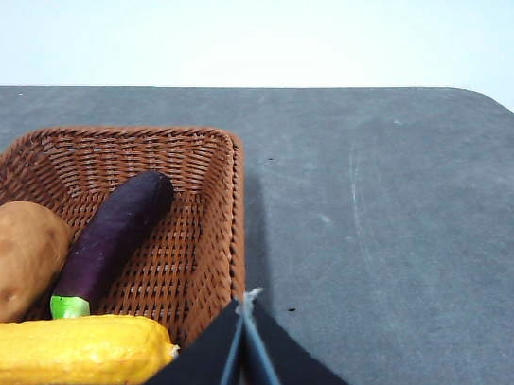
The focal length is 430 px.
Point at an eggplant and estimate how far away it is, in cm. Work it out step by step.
Position in the image: (122, 222)
Opposite edges: (84, 228), (127, 259)
Size in the image = √((127 − 84)² + (259 − 228)²) = 53 px
Physical size ≈ 3.6 cm
Depth = focal length × physical size ÷ size in the image = 430 × 3.6 ÷ 53 = 29.2 cm
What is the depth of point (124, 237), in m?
0.300
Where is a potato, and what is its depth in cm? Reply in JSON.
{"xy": [2, 262], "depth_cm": 23.0}
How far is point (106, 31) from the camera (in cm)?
65.9
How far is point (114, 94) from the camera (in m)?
0.677
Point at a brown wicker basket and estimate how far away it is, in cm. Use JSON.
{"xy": [183, 276], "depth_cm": 31.1}
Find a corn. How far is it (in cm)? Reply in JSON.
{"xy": [95, 350], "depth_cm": 19.9}
